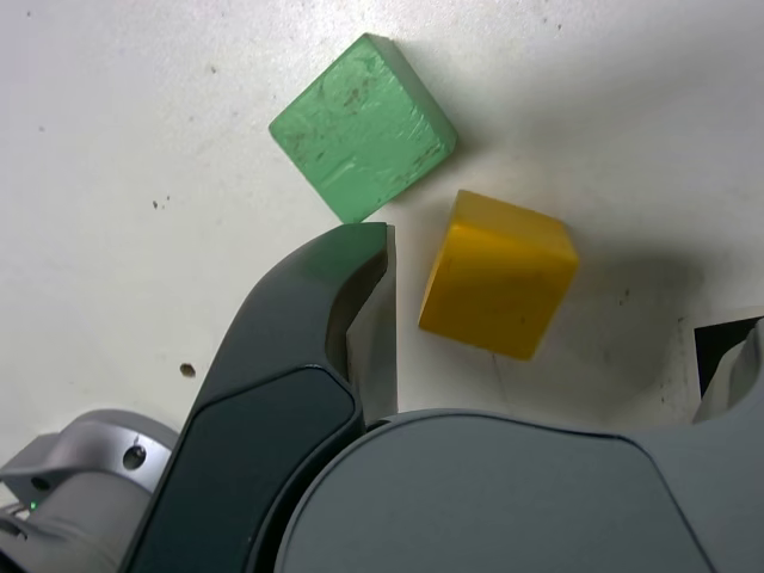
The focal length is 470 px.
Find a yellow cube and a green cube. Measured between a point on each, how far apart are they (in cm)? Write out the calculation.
Yellow cube: pixel (497, 291), depth ≈ 14.2 cm
Green cube: pixel (362, 127), depth ≈ 14.0 cm
Offset across the image ≈ 6.4 cm
Depth offset = 14.2 - 14.0 = 0.2 cm
Distance = √(offset across the image² + depth offset²) = √(6.4² + 0.2²) = 6.4 cm
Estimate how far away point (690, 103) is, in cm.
14.8
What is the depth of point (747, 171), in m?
0.153
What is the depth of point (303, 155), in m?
0.148
